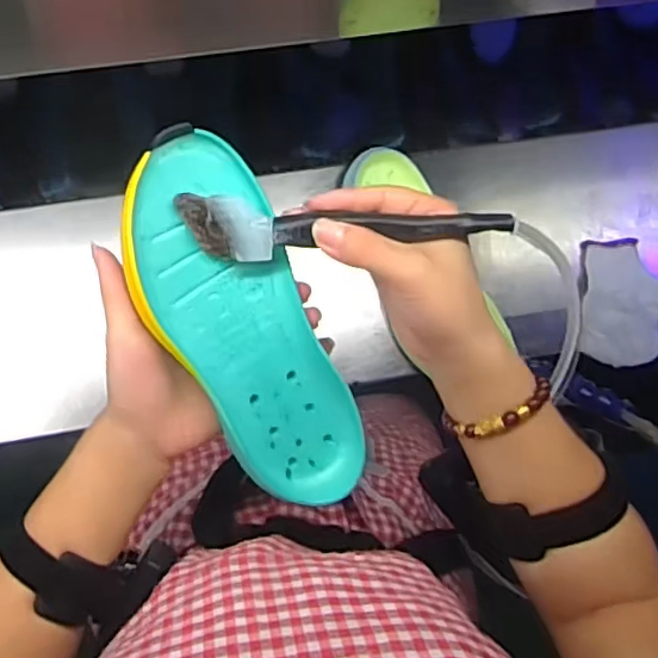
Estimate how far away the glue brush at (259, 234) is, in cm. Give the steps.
Edges: (174, 209), (515, 230)
Actual size across the line of sight ≈ 17.7 cm
Size in the image = √((515 − 174)² + (230 − 209)²) = 342 px
Focal length ≈ 690 px
Distance from the camera = focal length × actual size ÷ size in the image = 690 × 17.7 ÷ 342 = 35.7 cm
